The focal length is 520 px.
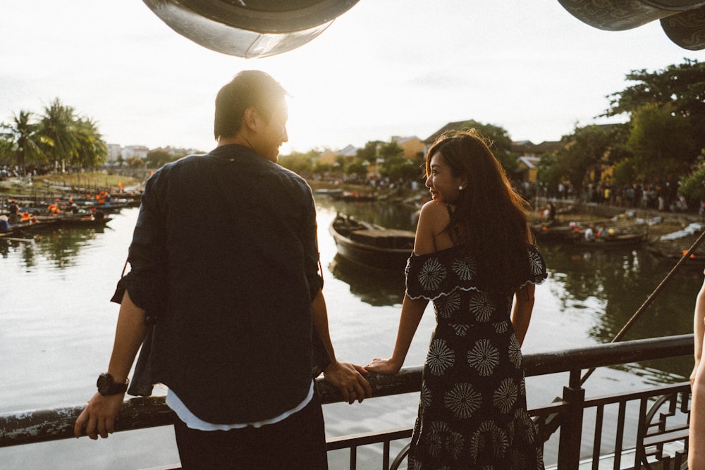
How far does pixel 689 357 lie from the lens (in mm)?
11461

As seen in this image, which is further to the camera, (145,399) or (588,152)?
(588,152)

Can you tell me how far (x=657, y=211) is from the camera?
25203mm

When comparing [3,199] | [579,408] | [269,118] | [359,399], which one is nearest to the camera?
[269,118]

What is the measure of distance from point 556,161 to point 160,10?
3588 centimetres

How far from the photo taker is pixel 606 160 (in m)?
31.8

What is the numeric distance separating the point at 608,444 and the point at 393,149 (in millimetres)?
55321

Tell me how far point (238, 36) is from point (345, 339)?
1153cm

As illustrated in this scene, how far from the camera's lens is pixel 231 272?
989 mm

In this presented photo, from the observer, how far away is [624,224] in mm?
24406

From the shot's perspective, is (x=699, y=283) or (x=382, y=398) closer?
(x=382, y=398)

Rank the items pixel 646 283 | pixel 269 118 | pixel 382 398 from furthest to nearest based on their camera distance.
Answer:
pixel 646 283 > pixel 382 398 > pixel 269 118

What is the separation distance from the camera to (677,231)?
2127 centimetres

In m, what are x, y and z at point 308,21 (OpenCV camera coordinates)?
(-0.09, -0.44, 1.07)

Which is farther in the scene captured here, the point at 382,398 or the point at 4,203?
the point at 4,203

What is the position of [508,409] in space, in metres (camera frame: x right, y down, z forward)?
(0.43, 0.48, 1.43)

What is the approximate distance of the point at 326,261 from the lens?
22750 mm

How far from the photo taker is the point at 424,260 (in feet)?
4.69

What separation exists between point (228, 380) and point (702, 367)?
862 millimetres

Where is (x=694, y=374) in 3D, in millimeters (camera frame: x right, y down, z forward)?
(688, 280, 1036)

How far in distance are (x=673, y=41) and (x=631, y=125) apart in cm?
2958

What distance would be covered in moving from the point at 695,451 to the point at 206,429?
0.88m

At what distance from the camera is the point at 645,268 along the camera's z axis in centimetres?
1944
